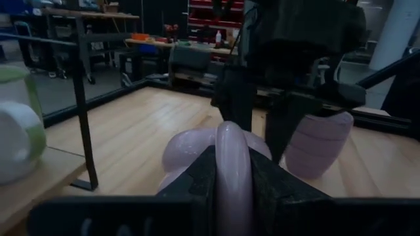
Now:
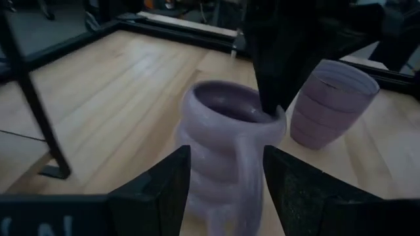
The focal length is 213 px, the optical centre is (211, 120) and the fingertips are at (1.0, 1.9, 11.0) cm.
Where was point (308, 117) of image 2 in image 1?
[303, 149]
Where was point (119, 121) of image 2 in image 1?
[138, 152]
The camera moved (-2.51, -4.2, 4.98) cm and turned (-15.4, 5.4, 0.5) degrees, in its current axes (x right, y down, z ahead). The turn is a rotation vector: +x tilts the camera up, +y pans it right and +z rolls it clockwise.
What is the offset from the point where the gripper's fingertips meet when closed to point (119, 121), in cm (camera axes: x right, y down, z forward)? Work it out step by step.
Same point in image 1: (138, 152)
Lens distortion: small
Without the rotation = (138, 152) rotated by (15.4, -5.4, -0.5) degrees = (115, 95)
Disparity in y = 95 - 121 = -26 px
Pixels from centre = 95 - 120 = -25 px
Depth = (focal length × move down - pixels from centre × move ahead) / disparity = (213 × (-4.2) - (-25) × 4.98) / (-26) = (-894.6 - (-124.5)) / (-26) = -770.1 / (-26) = 29.6 cm
Right of the camera = (x - centre x) × depth / focal length = (119 - 211) × 29.6 / 213 = -12.8 cm
Down from the camera = (y - centre y) × depth / focal length = (121 - 120) × 29.6 / 213 = 0.1 cm
Offset = (right, down, depth) - fingertips = (-12.8, 0.1, 29.6) - (1.0, 1.9, 11.0) = (-13.8, -1.8, 18.6) cm
Between the fingers? no
